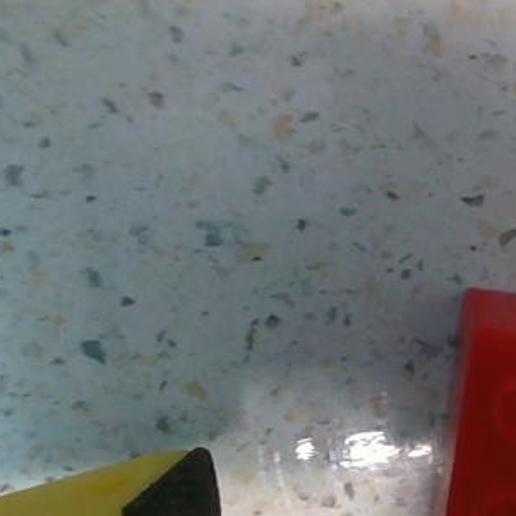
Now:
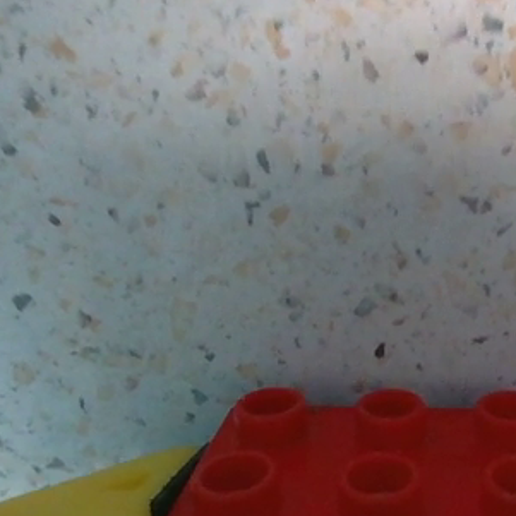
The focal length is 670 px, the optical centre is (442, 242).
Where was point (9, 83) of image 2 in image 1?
[147, 408]
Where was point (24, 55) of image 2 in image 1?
[165, 390]
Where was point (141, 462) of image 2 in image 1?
on the gripper
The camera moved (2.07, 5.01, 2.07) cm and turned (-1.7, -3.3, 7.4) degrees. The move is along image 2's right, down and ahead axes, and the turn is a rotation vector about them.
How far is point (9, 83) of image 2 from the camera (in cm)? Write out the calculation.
Match in image 1: (147, 408)
Lens distortion: too large to triangulate
Depth ≈ 8.8 cm
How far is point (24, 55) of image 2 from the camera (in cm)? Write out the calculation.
Match in image 1: (165, 390)
Lens distortion: too large to triangulate
Depth ≈ 8.8 cm
